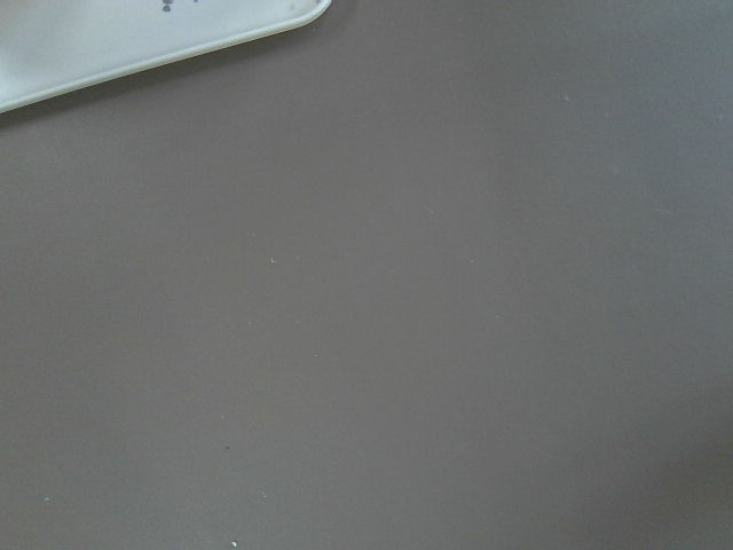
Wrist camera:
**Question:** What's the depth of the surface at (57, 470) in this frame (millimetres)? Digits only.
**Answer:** 340

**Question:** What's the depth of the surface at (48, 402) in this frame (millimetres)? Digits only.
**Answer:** 341

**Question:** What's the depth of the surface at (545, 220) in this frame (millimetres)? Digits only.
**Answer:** 329

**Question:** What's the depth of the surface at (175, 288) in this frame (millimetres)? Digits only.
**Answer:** 339

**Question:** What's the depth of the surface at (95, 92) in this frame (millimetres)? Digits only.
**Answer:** 343

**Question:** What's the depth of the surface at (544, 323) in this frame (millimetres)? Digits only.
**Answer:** 328

